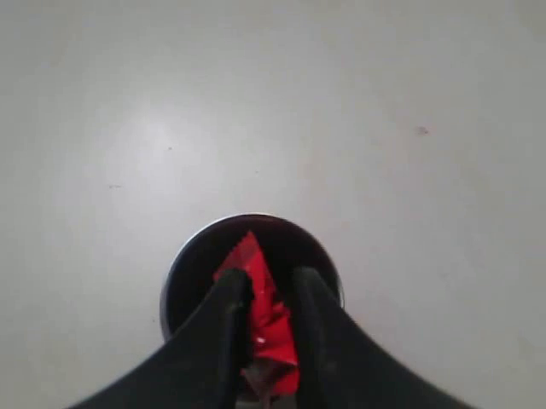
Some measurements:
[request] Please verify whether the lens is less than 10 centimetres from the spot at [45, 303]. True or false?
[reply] False
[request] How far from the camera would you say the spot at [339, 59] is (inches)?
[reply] 13 inches
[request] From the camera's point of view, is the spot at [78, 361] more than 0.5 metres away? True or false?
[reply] False
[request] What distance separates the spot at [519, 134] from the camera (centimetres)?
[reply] 29 centimetres
